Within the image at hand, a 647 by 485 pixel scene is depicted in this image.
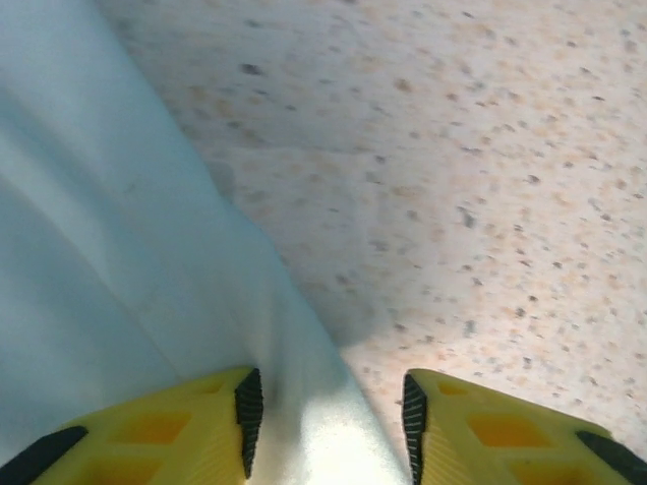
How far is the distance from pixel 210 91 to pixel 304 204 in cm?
3.3

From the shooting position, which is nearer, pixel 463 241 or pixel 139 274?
pixel 139 274

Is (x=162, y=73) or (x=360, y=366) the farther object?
(x=360, y=366)

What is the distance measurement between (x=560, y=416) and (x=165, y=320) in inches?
3.09

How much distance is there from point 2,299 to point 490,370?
127 mm

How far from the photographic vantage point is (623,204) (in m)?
0.138

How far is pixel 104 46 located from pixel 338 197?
5.9cm

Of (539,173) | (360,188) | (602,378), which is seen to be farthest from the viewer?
(602,378)

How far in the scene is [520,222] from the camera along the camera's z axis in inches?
4.78

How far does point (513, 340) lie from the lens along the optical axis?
12.5 centimetres

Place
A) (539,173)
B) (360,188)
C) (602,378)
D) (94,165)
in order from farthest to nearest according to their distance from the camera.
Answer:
(602,378)
(539,173)
(360,188)
(94,165)

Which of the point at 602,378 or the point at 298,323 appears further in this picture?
the point at 602,378

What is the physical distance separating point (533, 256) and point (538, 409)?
0.222 ft

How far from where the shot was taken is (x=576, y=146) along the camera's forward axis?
12.7 centimetres

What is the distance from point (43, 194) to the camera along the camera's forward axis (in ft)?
0.250

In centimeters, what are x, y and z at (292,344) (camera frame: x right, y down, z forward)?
(-0.8, 2.5, 9.8)

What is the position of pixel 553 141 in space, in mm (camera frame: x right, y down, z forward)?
(73, -32, 124)

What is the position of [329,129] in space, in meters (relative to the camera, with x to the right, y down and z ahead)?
(0.001, -0.027, 0.096)

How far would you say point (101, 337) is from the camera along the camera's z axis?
0.270 ft

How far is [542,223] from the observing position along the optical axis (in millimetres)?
125

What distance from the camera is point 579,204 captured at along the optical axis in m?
0.130

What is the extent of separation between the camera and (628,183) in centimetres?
13.8

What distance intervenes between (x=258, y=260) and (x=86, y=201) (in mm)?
38
